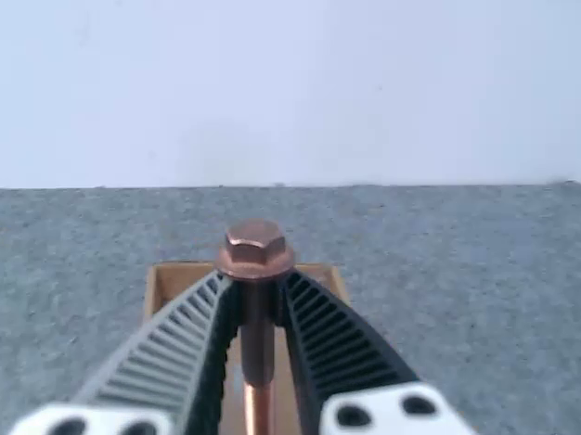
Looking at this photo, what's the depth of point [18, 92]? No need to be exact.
39 centimetres
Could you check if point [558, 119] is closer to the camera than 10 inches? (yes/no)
no
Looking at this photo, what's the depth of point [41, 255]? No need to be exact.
37 centimetres
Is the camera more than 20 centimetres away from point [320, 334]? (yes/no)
no
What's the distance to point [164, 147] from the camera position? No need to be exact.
46 centimetres
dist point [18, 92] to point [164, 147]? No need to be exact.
14 centimetres
